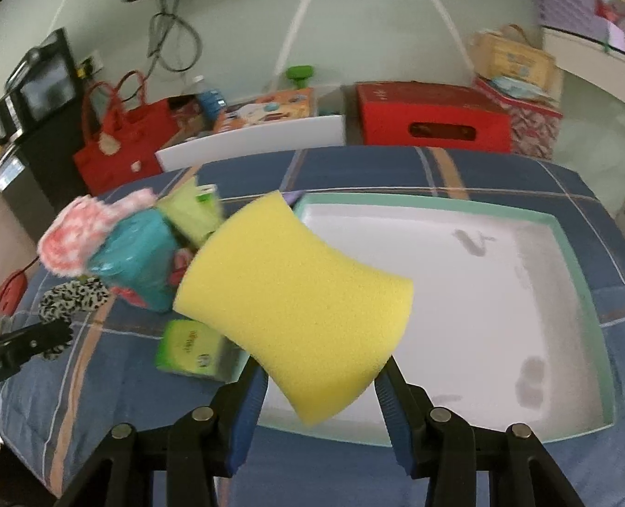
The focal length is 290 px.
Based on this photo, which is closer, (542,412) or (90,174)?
(542,412)

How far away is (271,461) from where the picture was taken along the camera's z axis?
0.155 m

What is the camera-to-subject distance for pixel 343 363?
9.8 centimetres

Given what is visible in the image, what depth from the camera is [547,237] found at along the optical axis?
0.240 m

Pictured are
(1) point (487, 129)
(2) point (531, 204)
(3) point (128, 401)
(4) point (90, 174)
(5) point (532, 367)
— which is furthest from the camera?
(4) point (90, 174)

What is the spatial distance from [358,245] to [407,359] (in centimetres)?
12.6

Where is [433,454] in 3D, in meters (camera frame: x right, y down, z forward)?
(0.033, 0.053, 0.057)

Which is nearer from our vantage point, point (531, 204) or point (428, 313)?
point (428, 313)

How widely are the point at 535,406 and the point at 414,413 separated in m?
0.168

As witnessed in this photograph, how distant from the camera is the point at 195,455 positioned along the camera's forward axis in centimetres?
5.2

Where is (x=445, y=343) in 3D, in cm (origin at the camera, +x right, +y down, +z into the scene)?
(10.4, 6.8, 19.5)

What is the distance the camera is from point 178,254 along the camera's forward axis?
0.852 feet

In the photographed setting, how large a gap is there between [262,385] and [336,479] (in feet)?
0.362

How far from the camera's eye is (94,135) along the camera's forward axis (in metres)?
0.538

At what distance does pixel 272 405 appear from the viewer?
18.5 cm

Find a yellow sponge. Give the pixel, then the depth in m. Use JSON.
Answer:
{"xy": [295, 306], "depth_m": 0.106}

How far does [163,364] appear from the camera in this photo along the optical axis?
0.200m

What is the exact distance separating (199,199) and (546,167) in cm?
55.1
